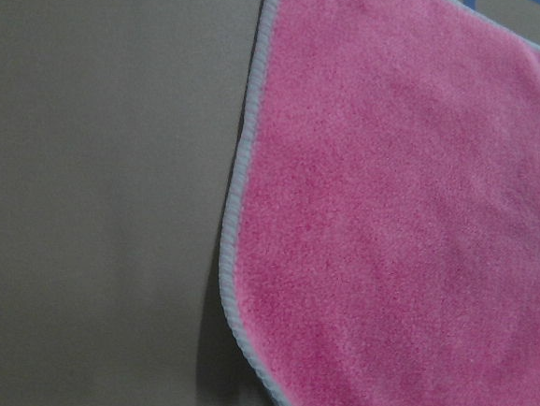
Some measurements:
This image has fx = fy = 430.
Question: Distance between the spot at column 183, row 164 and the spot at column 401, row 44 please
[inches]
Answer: 5.2

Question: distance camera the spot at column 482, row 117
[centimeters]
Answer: 24.6

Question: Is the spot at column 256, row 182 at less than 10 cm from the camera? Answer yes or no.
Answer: no

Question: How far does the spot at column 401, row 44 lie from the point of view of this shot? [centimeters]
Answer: 22.7

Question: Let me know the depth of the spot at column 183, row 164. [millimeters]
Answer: 178

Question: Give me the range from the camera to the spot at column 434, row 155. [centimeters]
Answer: 22.8

